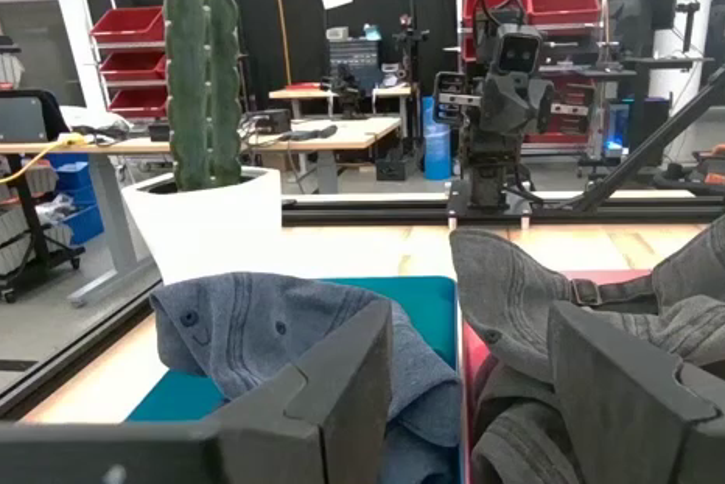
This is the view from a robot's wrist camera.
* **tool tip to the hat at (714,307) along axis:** 11.2cm
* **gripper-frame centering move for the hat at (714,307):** 12.3cm to the right; 5.3cm down
